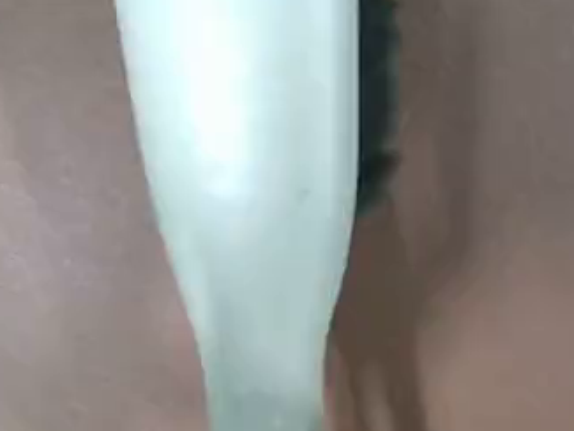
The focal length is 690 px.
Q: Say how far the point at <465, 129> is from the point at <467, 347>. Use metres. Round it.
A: ~0.06 meters
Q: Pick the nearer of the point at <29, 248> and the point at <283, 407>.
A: The point at <283, 407>
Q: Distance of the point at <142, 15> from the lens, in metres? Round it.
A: ~0.10 meters
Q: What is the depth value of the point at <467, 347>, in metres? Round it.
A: ~0.19 meters
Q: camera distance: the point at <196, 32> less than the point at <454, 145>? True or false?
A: True
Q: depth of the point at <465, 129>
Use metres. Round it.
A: ~0.17 meters
